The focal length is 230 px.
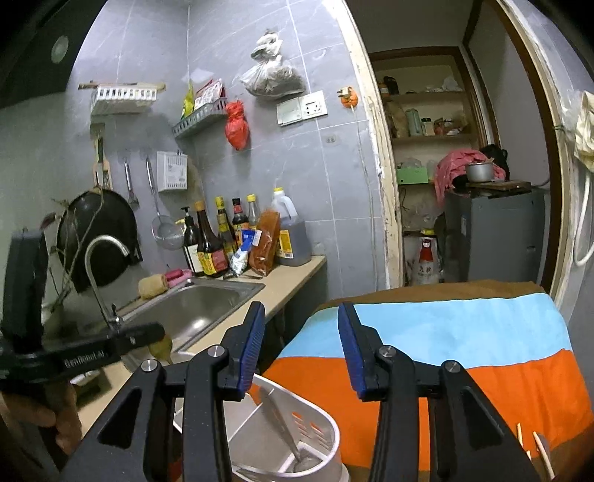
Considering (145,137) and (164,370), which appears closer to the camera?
(164,370)

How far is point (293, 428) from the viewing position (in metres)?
0.161

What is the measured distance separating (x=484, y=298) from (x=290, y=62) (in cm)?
86.5

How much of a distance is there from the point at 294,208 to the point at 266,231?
0.112m

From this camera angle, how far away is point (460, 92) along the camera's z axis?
1.154m

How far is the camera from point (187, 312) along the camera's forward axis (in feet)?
2.350

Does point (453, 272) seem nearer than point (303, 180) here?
No

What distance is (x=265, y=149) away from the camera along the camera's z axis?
29.40 inches

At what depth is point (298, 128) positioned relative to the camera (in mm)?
671

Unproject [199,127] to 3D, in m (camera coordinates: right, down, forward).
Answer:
(-0.405, -0.502, 0.773)

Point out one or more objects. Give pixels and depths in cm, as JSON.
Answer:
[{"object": "striped cloth", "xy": [464, 345], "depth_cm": 25.1}, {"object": "white holder", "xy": [297, 438], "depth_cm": 16.9}]

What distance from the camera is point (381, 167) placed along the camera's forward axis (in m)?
0.617

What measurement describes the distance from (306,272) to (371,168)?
36.7 centimetres

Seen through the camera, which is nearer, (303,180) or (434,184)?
(303,180)

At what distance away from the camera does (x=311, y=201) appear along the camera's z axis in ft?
2.428

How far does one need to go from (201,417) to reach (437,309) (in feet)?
1.320

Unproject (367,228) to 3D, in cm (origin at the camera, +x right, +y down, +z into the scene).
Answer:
(21.5, -6.6, 69.0)

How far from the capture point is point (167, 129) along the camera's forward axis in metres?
0.749
